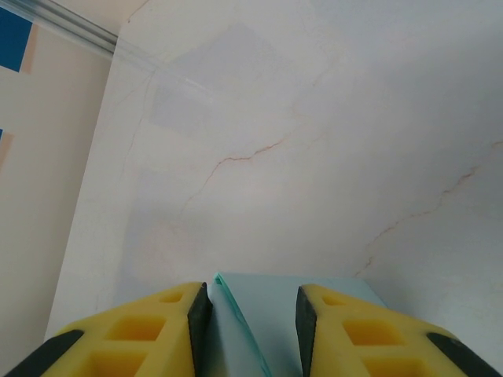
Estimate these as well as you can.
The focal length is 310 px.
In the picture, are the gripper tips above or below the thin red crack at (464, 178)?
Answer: Below.
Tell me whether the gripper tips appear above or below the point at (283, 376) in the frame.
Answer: Above.
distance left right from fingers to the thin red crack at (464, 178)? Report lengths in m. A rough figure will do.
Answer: 0.10 m right.
